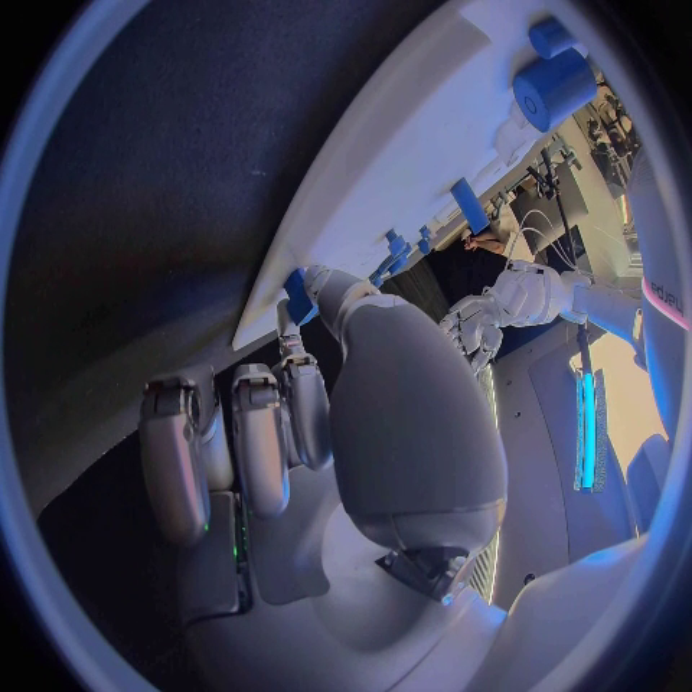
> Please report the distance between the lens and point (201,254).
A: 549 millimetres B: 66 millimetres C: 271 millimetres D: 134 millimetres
B
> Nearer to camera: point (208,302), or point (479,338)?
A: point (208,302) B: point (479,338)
A
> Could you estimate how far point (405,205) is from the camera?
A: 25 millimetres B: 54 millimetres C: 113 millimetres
C
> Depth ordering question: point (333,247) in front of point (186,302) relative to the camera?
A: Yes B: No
B
